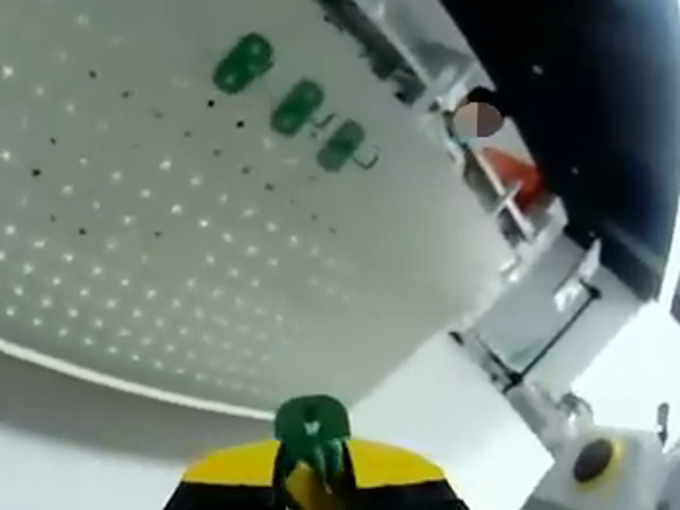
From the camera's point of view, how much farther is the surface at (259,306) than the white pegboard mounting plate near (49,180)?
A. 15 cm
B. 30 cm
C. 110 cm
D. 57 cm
A
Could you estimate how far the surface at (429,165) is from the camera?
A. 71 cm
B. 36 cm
B
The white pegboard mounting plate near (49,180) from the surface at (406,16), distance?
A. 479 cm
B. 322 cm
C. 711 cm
B
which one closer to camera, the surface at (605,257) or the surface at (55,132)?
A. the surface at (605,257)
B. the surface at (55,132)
B
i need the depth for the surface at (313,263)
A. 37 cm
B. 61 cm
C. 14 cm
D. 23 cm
A
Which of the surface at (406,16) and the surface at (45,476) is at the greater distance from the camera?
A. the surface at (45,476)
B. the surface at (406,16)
B
